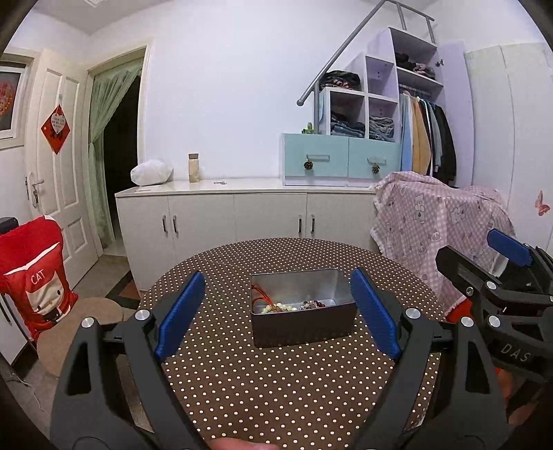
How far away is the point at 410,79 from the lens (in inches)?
42.88

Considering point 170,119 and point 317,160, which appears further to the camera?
point 170,119

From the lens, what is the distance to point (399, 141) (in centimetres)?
112.9

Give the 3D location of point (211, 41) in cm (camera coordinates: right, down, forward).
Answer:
(-51.5, -132.9, 118.1)

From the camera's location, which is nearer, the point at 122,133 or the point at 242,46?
the point at 242,46

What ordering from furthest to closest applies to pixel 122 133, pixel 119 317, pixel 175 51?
pixel 122 133 → pixel 175 51 → pixel 119 317

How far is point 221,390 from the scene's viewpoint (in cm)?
17.5

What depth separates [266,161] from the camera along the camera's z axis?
1.47 metres

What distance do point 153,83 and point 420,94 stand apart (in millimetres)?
2091

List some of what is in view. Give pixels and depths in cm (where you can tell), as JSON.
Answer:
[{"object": "open rectangular grey metal tin", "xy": [304, 332], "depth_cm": 24.7}, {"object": "red cord", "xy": [260, 294]}]

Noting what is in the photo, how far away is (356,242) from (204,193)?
883mm

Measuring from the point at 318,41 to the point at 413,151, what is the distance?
107.4 centimetres

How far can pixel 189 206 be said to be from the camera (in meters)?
1.06

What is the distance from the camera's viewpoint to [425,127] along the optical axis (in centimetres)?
103.5

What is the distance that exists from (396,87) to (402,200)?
2.499ft

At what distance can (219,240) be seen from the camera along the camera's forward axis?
1120 millimetres

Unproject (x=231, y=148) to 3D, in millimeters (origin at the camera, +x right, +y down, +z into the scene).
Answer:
(-330, -461, 1431)

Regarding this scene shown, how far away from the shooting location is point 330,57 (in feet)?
4.13
